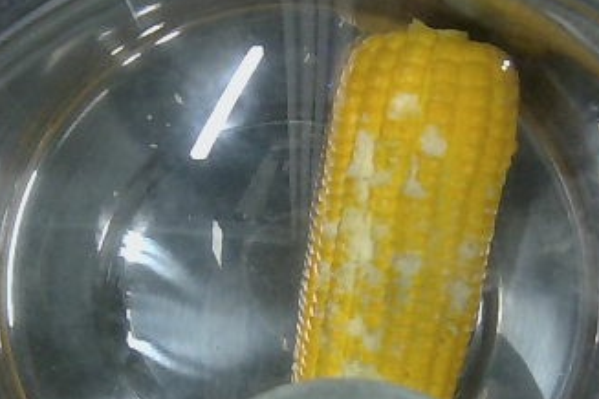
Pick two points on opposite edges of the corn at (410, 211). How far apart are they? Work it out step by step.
True span: about 4.9 cm
Opposite edges: (318, 193), (494, 228)
Apparent span = sqrt((494 - 318)^2 + (228 - 193)^2) = 179 px
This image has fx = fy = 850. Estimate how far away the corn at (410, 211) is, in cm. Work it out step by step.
Distance from the camera = focal length * true span / apparent span = 850 * 4.9 / 179 = 23.3 cm
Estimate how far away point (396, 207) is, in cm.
22.2
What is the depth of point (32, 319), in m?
0.271
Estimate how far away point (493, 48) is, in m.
0.221
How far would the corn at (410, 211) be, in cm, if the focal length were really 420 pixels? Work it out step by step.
Distance from the camera = focal length * true span / apparent span = 420 * 4.9 / 179 = 11.5 cm
